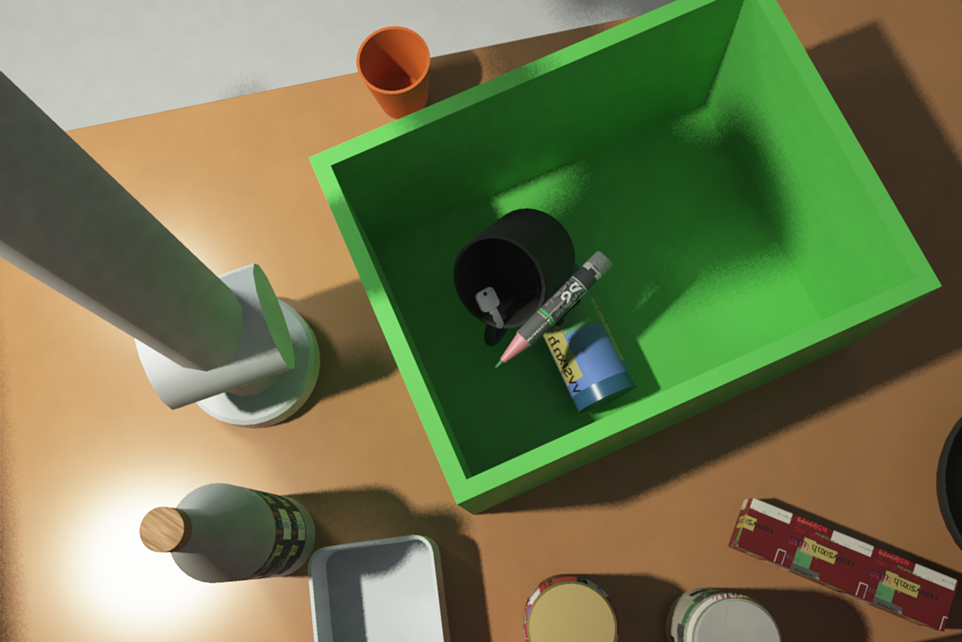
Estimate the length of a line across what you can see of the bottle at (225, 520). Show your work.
True size ≈ 7.4 cm
Edges: (222, 484), (231, 581)
Size in the image = √((231 − 222)² + (581 − 484)²) = 97 px
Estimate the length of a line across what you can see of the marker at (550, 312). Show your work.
True size ≈ 13.2 cm
Edges: (495, 367), (606, 257)
Size in the image = √((606 − 495)² + (367 − 257)²) = 156 px
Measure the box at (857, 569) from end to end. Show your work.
True size ≈ 19.4 cm
Edges: (737, 521), (951, 607)
Size in the image = √((951 − 737)² + (607 − 521)²) = 231 px
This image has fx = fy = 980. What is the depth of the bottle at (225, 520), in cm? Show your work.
Distance = focal length × true size ÷ size in the image = 980 × 7.4 ÷ 97 = 74.8 cm
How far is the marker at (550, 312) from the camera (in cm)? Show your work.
Distance = focal length × true size ÷ size in the image = 980 × 13.2 ÷ 156 = 82.9 cm
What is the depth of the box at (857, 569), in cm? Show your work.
Distance = focal length × true size ÷ size in the image = 980 × 19.4 ÷ 231 = 82.3 cm
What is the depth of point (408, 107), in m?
0.995
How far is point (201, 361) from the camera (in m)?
0.785
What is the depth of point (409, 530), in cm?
93.5
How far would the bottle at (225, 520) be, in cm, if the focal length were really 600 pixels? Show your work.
Distance = focal length × true size ÷ size in the image = 600 × 7.4 ÷ 97 = 45.8 cm
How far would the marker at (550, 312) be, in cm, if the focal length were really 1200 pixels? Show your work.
Distance = focal length × true size ÷ size in the image = 1200 × 13.2 ÷ 156 = 101.5 cm
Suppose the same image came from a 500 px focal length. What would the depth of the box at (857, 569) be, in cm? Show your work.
Distance = focal length × true size ÷ size in the image = 500 × 19.4 ÷ 231 = 42.0 cm
